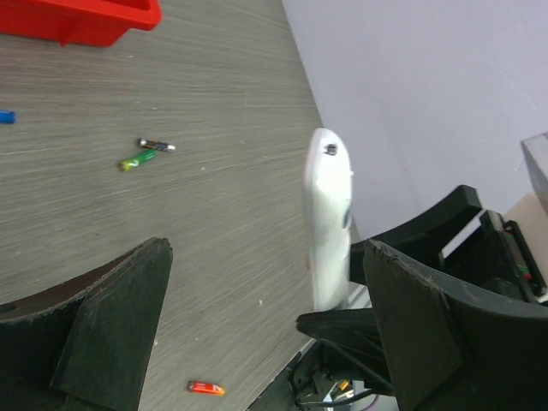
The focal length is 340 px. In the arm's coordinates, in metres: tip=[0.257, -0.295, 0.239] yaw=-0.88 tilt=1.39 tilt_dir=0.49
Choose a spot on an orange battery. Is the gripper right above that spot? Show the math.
Orange battery: at (199, 387)
Going straight down, the gripper lands at: (72, 300)
Offset right in the picture: about 0.138 m
Offset up in the picture: about -0.071 m
Picture right, in the arm's axes = (cos(yaw), sin(yaw)) = (cos(-0.88), sin(-0.88)) = (0.637, -0.771)
Picture up, in the arm's axes = (-sin(yaw), cos(yaw)) = (0.771, 0.637)
Move = offset right * picture right + offset up * picture up = 0.138 * (0.637, -0.771) + (-0.071) * (0.771, 0.637) = (0.033, -0.152) m
New position = tip + move = (0.257, -0.295) + (0.033, -0.152) = (0.290, -0.447) m
Distance to move = sqrt(0.033^2 + (-0.152)^2) = 0.156 m
Lined up (within 0.02 m)? 0.156 >= 0.02, so no
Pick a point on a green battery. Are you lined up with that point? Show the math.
Green battery: at (147, 154)
Going straight down, the gripper lands at: (72, 300)
Offset right in the picture: about 0.035 m
Offset up in the picture: about 0.157 m
Picture right, in the arm's axes = (cos(yaw), sin(yaw)) = (cos(-0.88), sin(-0.88)) = (0.637, -0.771)
Picture up, in the arm's axes = (-sin(yaw), cos(yaw)) = (0.771, 0.637)
Move = offset right * picture right + offset up * picture up = 0.035 * (0.637, -0.771) + 0.157 * (0.771, 0.637) = (0.143, 0.073) m
New position = tip + move = (0.257, -0.295) + (0.143, 0.073) = (0.400, -0.222) m
Distance to move = sqrt(0.143^2 + 0.073^2) = 0.161 m
Lined up (within 0.02 m)? 0.161 >= 0.02, so no
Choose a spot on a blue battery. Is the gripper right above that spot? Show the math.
Blue battery: at (6, 116)
Going straight down, the gripper lands at: (72, 300)
Offset right in the picture: about -0.087 m
Offset up in the picture: about 0.134 m
Picture right, in the arm's axes = (cos(yaw), sin(yaw)) = (cos(-0.88), sin(-0.88)) = (0.637, -0.771)
Picture up, in the arm's axes = (-sin(yaw), cos(yaw)) = (0.771, 0.637)
Move = offset right * picture right + offset up * picture up = -0.087 * (0.637, -0.771) + 0.134 * (0.771, 0.637) = (0.048, 0.152) m
New position = tip + move = (0.257, -0.295) + (0.048, 0.152) = (0.305, -0.143) m
Distance to move = sqrt(0.048^2 + 0.152^2) = 0.159 m
Lined up (within 0.02 m)? 0.159 >= 0.02, so no
